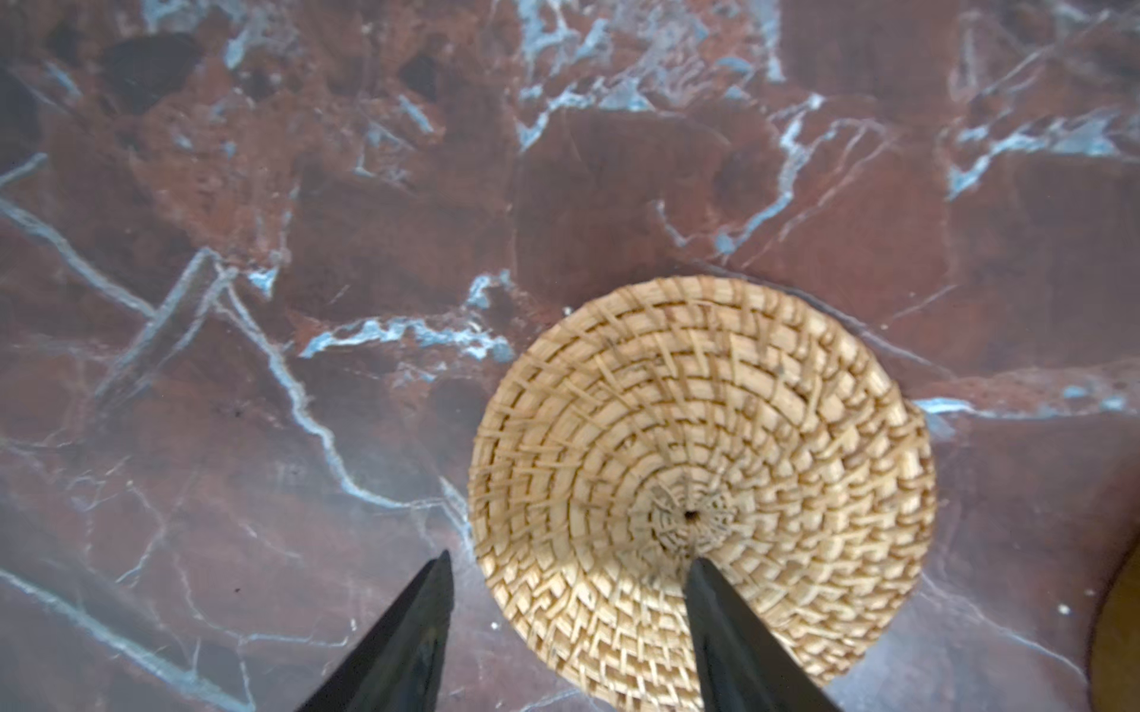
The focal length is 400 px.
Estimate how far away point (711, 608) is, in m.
0.078
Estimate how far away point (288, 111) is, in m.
0.093
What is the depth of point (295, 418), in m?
0.107
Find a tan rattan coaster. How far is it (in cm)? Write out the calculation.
Pixel: (698, 423)
Endpoints: (474, 535), (928, 443)
Apparent size = √((928 − 474)² + (535 − 443)²) = 463 px
Real size ≈ 10.3 cm
Distance = focal length × real size ÷ apparent size = 400 × 10.3 ÷ 463 = 8.9 cm
